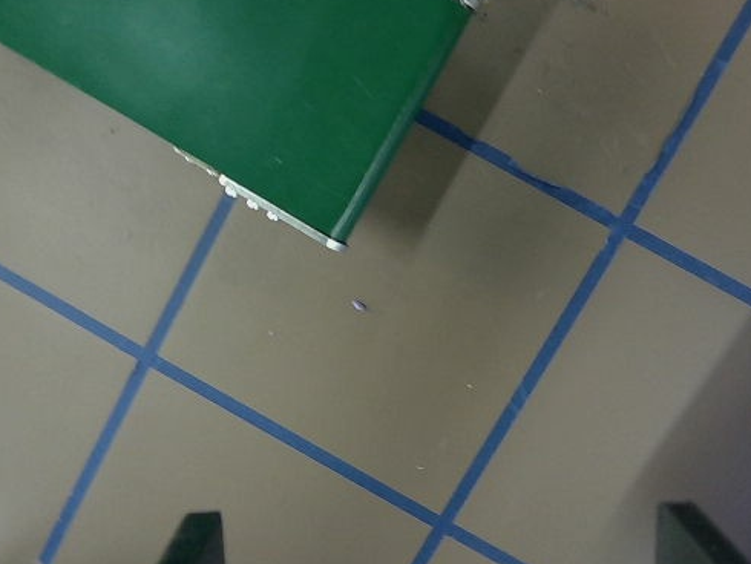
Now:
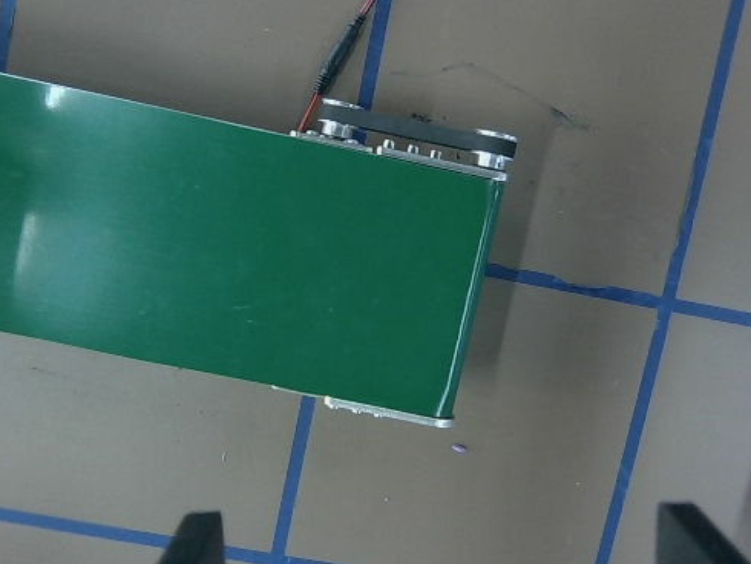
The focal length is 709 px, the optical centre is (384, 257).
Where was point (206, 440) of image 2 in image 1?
[116, 212]
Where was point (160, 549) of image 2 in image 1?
[38, 304]
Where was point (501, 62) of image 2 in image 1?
out of view
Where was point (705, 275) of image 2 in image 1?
[675, 209]
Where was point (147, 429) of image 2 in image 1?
[65, 182]
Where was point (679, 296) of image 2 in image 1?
[638, 223]
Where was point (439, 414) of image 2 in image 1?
[333, 235]
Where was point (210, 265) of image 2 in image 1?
[152, 5]
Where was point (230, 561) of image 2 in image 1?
[104, 343]
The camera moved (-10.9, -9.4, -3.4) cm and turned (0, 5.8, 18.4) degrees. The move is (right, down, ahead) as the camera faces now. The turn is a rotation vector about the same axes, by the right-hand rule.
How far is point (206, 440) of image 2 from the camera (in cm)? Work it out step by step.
Match in image 1: (116, 212)
Lens distortion: small
Without the rotation = (116, 212) rotated by (0, -5.8, -18.4) degrees = (31, 313)
Disparity in x = 31 - 206 = -175 px
Pixels from centre = 31 - 384 = -353 px
Depth = (focal length × move right - pixels from centre × move ahead) / disparity = (709 × (-10.9) - (-353) × (-3.4)) / (-175) = (-7728.1 - 1200.2) / (-175) = -8928.3 / (-175) = 51.0 cm
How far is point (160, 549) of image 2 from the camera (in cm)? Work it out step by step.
Match in image 1: (38, 304)
Lens distortion: small
Without the rotation = (38, 304) rotated by (0, -5.8, -18.4) degrees = (-19, 431)
Disparity in x = -19 - 160 = -179 px
Pixels from centre = -19 - 384 = -403 px
Depth = (focal length × move right - pixels from centre × move ahead) / disparity = (709 × (-10.9) - (-403) × (-3.4)) / (-179) = (-7728.1 - 1370.2) / (-179) = -9098.3 / (-179) = 50.8 cm
